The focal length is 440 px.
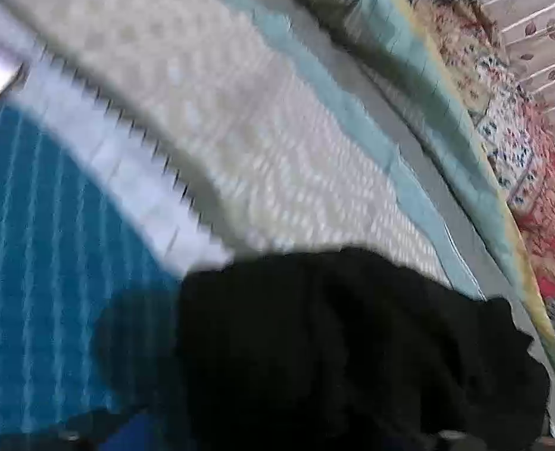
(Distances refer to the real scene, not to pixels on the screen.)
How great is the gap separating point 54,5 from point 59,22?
0.020m

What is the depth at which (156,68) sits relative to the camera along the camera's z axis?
0.285 m

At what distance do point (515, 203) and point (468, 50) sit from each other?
320 millimetres

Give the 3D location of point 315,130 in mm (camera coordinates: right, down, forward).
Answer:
(36, -91, 418)

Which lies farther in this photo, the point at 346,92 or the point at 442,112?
the point at 442,112

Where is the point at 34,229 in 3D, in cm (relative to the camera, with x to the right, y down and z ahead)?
(-10.0, -0.2, 16.5)

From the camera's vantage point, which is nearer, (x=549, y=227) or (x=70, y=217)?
(x=70, y=217)

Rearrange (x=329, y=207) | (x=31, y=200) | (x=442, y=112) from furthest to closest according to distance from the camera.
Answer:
(x=442, y=112) → (x=329, y=207) → (x=31, y=200)

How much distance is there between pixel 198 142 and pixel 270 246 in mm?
79

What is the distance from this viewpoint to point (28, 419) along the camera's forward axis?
126 millimetres

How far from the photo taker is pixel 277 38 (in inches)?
18.81

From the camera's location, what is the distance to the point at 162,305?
0.633 feet

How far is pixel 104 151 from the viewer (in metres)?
0.213

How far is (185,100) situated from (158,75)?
1.02 inches

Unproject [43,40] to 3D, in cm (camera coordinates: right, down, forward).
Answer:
(-13.6, -11.7, 22.4)

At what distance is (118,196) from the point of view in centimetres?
20.6

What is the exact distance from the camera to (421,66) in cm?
61.6

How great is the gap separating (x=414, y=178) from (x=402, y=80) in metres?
0.170

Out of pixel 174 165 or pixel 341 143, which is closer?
pixel 174 165

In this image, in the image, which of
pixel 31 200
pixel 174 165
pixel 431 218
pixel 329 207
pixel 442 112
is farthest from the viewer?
pixel 442 112

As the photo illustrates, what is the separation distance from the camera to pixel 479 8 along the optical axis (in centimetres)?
83.3

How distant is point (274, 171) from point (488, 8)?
1163mm

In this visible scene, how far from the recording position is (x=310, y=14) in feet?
2.028
